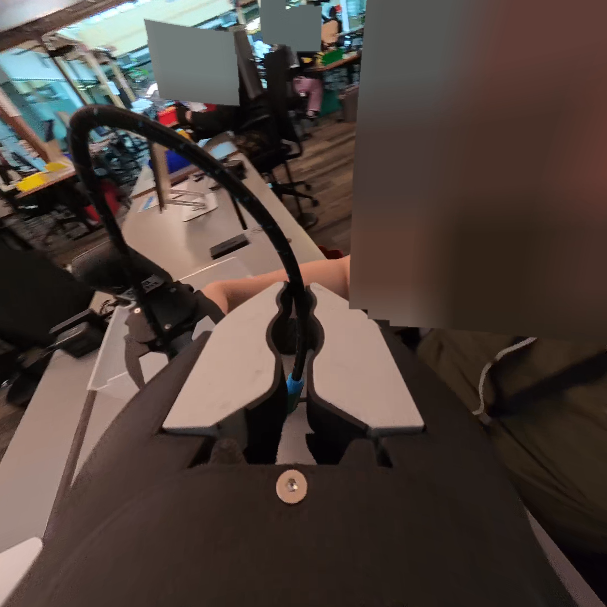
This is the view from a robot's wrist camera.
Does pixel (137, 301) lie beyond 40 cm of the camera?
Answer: Nope.
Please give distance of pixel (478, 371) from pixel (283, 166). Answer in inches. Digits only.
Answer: 142.7
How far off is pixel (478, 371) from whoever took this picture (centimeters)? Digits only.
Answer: 33.4
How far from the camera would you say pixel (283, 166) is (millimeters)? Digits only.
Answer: 3407
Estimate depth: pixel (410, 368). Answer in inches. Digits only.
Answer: 3.2
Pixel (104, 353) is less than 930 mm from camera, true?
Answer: Yep.
